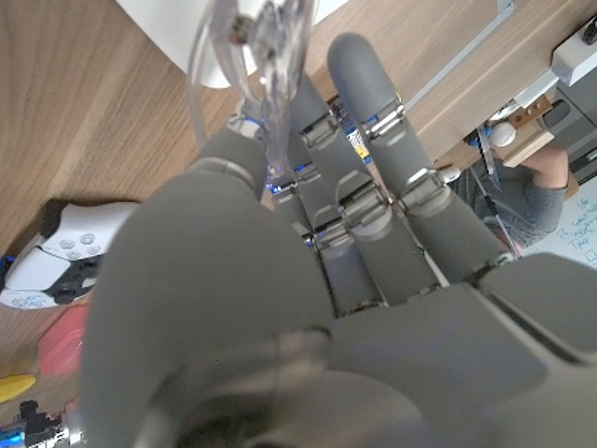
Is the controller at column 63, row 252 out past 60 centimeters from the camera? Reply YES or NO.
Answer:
NO
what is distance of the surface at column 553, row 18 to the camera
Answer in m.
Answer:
0.462 meters
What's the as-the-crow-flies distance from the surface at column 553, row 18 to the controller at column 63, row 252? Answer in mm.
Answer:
662 millimeters
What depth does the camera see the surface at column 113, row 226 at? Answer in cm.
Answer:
30.9 centimeters
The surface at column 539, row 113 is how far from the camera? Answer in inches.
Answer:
40.6 inches
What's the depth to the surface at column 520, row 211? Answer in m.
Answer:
1.376 meters
